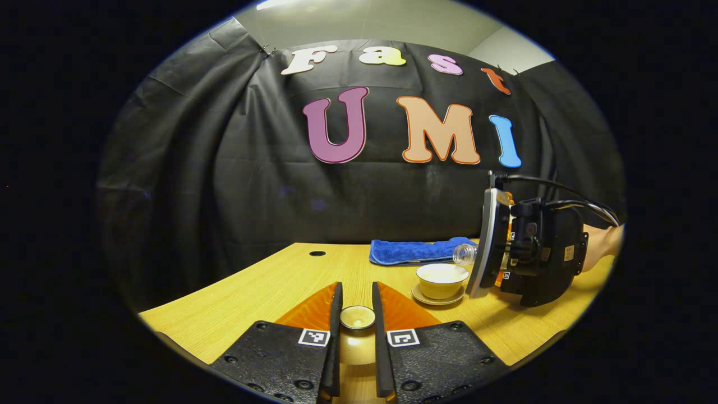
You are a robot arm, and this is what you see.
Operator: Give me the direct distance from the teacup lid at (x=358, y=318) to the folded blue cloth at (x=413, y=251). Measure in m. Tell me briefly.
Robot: roughly 0.361 m
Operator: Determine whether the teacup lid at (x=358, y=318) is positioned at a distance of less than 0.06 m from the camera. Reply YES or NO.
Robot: NO
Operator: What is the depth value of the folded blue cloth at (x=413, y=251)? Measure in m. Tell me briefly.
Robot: Looks like 0.433 m.
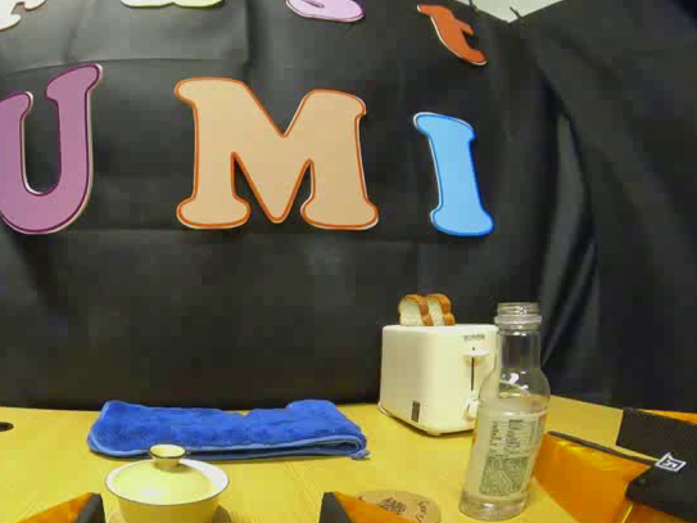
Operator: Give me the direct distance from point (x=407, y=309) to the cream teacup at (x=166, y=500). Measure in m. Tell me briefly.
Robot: roughly 0.493 m
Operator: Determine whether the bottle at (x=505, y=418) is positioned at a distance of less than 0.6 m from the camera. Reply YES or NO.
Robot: YES
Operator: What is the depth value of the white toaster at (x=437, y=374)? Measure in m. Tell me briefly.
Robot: Looks like 0.510 m.
